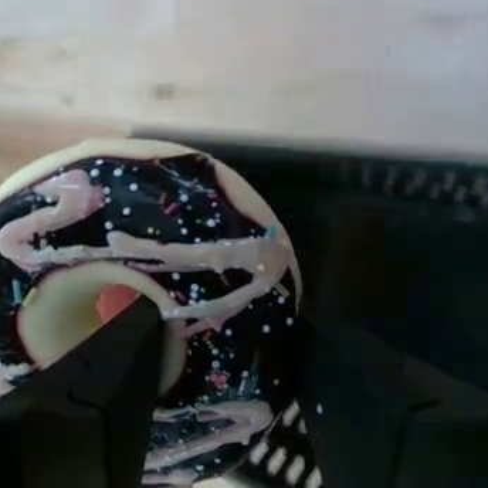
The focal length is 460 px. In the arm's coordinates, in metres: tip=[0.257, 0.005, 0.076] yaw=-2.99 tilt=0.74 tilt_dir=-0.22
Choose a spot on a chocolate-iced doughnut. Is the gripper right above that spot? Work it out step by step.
Chocolate-iced doughnut: pixel (131, 216)
Spot straight below the gripper: (226, 313)
Offset right in the picture ≈ -0.006 m
Offset up in the picture ≈ 0.024 m
Picture right, in the arm's axes = (cos(yaw), sin(yaw)) = (cos(-2.99), sin(-2.99)) = (-0.989, -0.151)
Picture up, in the arm's axes = (-sin(yaw), cos(yaw)) = (0.151, -0.989)
Move = offset right × picture right + offset up × picture up = -0.006 × (-0.989, -0.151) + 0.024 × (0.151, -0.989) = (0.010, -0.023) m
Goal = tip + move = (0.257, 0.005) + (0.010, -0.023) = (0.267, -0.018) m
Distance to move = √(0.010² + (-0.023)²) = 0.025 m
Lined up (within 0.02 m)? 0.025 ≥ 0.02, so no
